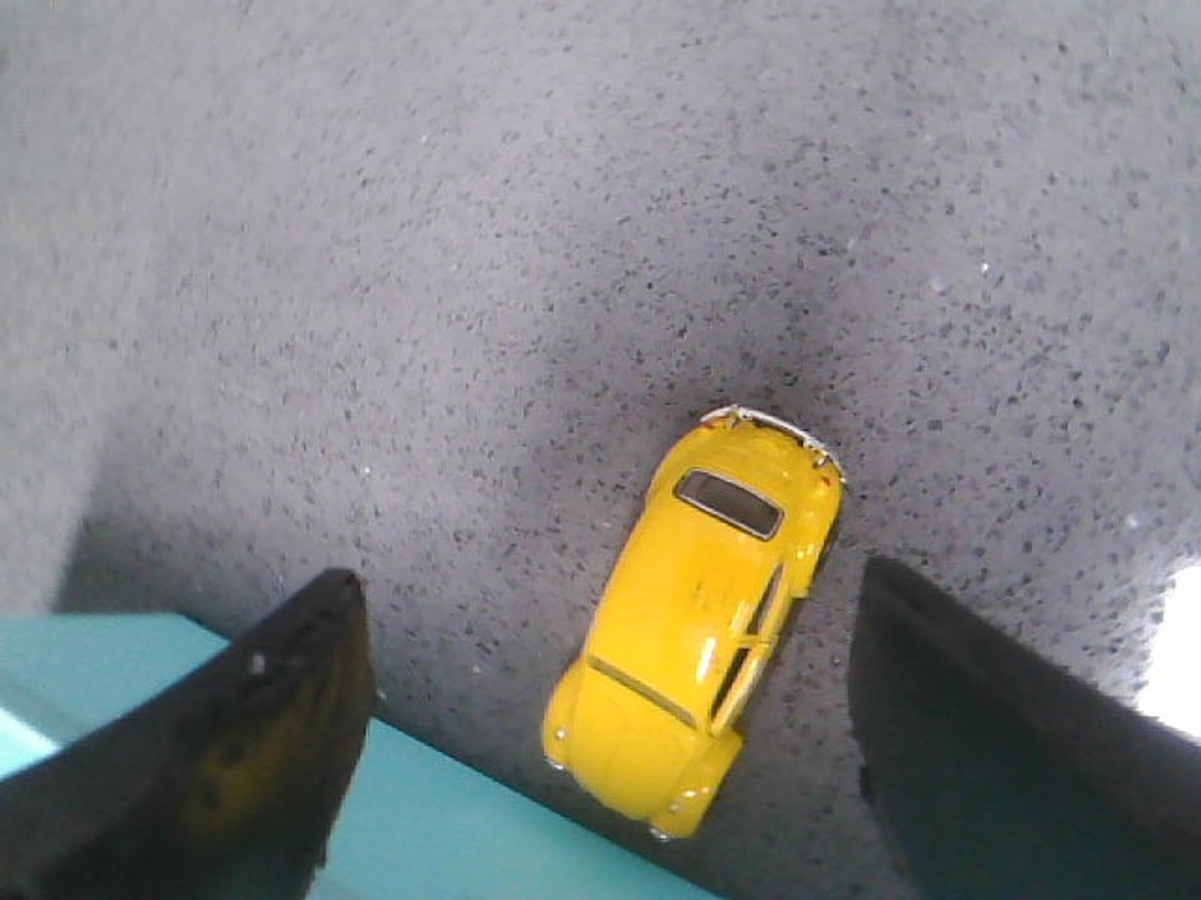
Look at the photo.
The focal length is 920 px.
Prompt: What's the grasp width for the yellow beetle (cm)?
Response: 4.3 centimetres

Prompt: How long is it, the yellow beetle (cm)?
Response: 10.5 centimetres

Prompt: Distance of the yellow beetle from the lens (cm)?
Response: 21.3 centimetres

